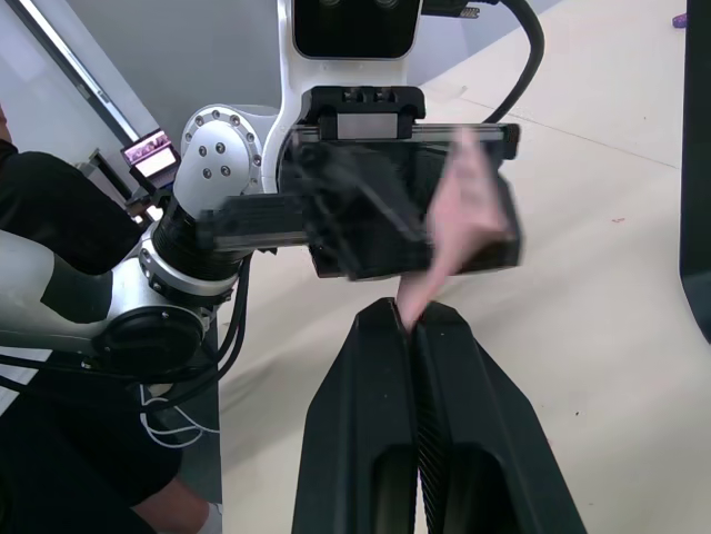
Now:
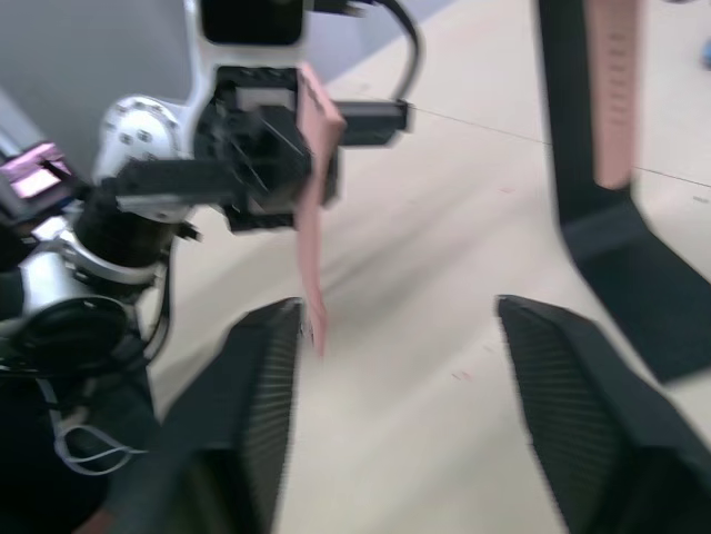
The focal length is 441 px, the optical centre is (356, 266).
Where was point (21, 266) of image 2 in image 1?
[113, 270]
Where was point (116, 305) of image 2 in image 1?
[191, 316]
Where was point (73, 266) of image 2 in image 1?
[151, 275]
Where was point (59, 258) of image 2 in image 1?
[140, 266]
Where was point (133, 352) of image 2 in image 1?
[206, 362]
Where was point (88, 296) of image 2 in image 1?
[165, 306]
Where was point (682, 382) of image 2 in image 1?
out of view
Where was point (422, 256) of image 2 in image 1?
[514, 293]
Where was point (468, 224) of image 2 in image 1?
[572, 260]
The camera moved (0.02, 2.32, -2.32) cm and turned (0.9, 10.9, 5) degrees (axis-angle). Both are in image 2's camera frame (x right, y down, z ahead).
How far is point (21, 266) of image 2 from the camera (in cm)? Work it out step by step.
Same point in image 1: (113, 270)
Lens distortion: small
With the camera's turn undone = (113, 270) rotated by (-0.9, -10.9, -5) degrees = (-9, 306)
Shift in y = 306 - 266 = 40 px
Pixels from centre = 306 - 266 = 40 px
Depth = (focal length * move down - pixels from centre * move ahead) / shift = (441 * 2.32 - 40 * (-2.32)) / 40 = (1023.12 - (-92.8)) / 40 = 1115.92 / 40 = 27.9 cm
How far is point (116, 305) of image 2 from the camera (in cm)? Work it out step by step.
Same point in image 1: (191, 316)
Lens distortion: small
With the camera's turn undone = (191, 316) rotated by (-0.9, -10.9, -5) degrees = (92, 348)
Shift in y = 348 - 305 = 43 px
Pixels from centre = 348 - 266 = 82 px
Depth = (focal length * move down - pixels from centre * move ahead) / shift = (441 * 2.32 - 82 * (-2.32)) / 43 = (1023.12 - (-190.24)) / 43 = 1213.36 / 43 = 28.2 cm
